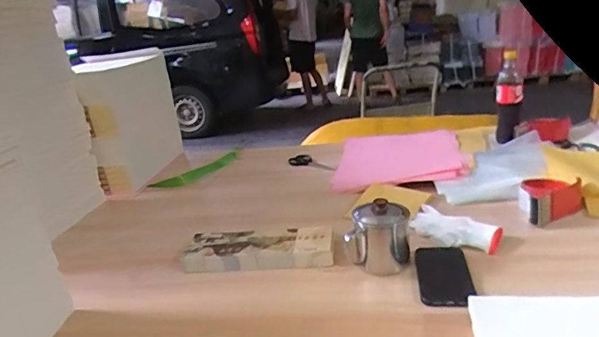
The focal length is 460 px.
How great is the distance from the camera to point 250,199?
1079 mm

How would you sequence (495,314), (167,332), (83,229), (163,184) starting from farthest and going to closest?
(163,184) > (83,229) > (167,332) > (495,314)

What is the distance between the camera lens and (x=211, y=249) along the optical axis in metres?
0.82

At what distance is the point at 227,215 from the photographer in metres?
1.02

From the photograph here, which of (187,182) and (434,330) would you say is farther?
(187,182)

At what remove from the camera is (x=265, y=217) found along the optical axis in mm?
1017

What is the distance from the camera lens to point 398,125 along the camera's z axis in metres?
2.07

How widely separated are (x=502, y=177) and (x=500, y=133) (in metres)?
0.26

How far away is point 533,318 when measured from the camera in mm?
536

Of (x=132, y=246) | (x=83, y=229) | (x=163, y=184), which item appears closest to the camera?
(x=132, y=246)

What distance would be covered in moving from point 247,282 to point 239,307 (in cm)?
6.8

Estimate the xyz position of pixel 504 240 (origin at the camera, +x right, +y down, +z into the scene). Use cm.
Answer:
(35.0, 12.3, 79.3)

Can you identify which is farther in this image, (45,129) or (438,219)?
(45,129)

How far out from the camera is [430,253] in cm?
77.9

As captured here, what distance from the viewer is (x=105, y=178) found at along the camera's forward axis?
1.22 m

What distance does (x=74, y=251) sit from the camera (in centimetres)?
94.9

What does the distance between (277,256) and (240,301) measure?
4.43 inches

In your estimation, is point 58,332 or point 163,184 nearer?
point 58,332

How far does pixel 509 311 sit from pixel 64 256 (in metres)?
0.81

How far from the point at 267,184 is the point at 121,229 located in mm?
356

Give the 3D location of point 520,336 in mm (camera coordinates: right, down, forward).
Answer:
(250, 190, 525)

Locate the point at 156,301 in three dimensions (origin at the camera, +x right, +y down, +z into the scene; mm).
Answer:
(-230, 213, 744)

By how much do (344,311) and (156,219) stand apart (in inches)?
22.09
